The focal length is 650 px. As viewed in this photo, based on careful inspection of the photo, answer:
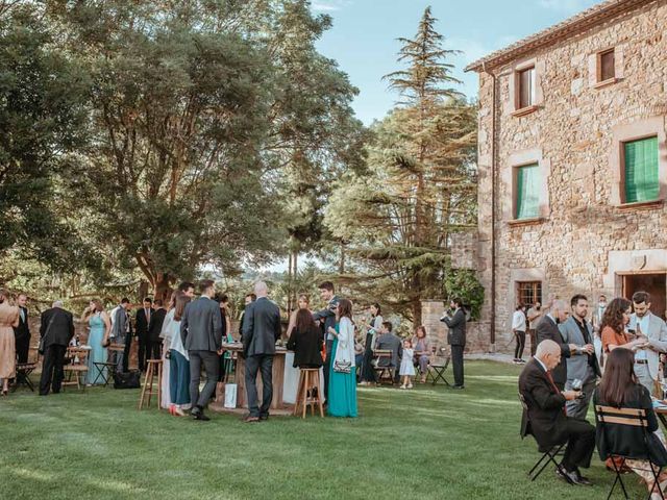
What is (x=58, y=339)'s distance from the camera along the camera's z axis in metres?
10.9

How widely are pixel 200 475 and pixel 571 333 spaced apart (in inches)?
174

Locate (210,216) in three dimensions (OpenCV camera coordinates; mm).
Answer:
(-3336, -915, 17438)

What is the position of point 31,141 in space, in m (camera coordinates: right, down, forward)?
(-6.70, -2.42, 14.34)

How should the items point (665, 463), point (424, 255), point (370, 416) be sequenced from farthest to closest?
1. point (424, 255)
2. point (370, 416)
3. point (665, 463)

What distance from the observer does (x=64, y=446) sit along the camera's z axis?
6734mm

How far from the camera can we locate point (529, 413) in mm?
5789

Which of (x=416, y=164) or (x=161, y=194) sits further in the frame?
(x=416, y=164)

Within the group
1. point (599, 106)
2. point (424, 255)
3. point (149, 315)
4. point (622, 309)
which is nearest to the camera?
point (622, 309)

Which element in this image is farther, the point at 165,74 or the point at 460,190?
the point at 460,190

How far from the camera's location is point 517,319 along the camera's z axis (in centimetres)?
1819

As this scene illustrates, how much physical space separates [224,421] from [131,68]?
11292 millimetres

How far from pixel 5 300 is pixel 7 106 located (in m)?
5.22

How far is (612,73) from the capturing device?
58.6 feet

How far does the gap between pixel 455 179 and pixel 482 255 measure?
807 centimetres

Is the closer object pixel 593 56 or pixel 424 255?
pixel 593 56

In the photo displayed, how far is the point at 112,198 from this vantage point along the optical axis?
58.6 ft

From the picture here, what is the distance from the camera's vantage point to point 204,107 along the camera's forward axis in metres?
18.7

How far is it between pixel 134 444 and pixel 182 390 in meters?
2.19

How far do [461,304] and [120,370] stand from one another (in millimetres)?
6952

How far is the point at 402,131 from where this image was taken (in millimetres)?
28141

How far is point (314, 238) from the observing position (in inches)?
1215

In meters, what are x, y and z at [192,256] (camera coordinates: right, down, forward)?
(-3.87, 0.19, 17.69)
